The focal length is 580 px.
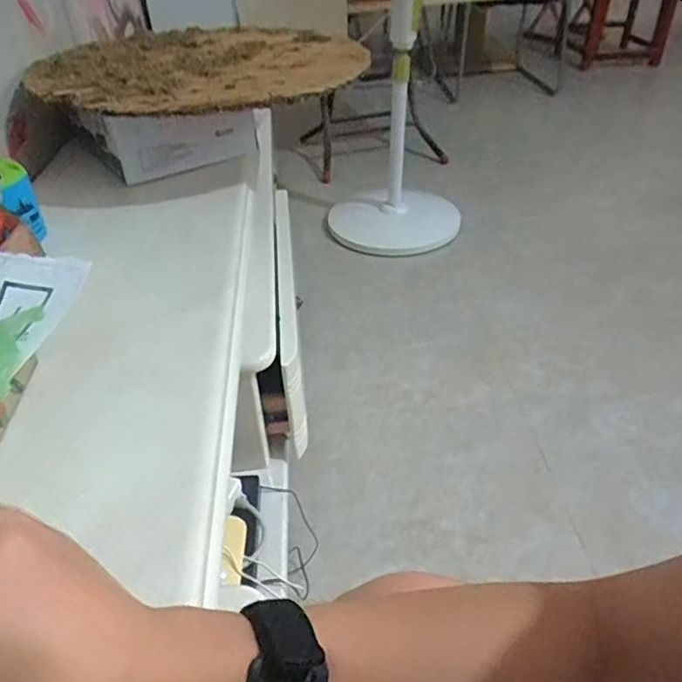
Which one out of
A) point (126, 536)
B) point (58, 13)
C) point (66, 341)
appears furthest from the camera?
point (58, 13)

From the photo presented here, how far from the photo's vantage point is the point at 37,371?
0.535 m

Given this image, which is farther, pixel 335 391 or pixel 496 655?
pixel 335 391

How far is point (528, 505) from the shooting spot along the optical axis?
990 mm

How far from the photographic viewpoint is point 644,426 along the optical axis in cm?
113.2

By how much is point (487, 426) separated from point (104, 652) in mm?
1019

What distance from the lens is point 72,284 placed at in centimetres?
44.9

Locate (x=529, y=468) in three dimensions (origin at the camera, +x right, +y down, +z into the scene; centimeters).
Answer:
(34.7, 23.5, 107.3)

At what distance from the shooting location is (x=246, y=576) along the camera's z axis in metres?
0.707

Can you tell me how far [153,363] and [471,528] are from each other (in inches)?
25.34

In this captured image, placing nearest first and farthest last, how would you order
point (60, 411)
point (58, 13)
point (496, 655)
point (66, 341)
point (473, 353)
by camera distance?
point (496, 655) < point (60, 411) < point (66, 341) < point (58, 13) < point (473, 353)

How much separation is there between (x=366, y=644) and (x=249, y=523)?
52.9cm

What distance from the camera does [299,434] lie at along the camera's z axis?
0.905 m

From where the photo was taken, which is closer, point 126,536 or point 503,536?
point 126,536

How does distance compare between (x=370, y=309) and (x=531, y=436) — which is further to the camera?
(x=370, y=309)

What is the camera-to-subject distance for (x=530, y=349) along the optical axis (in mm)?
1348

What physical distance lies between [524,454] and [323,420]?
0.389m

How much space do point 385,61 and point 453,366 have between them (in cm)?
186.7

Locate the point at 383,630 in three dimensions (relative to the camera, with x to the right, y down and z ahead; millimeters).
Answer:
(20, 136, 274)

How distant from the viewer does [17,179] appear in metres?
0.699

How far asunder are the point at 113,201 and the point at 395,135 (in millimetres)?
1305

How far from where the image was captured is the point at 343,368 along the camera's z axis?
130.4 cm

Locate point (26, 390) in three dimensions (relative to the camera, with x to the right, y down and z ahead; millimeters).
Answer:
(-274, 43, 508)
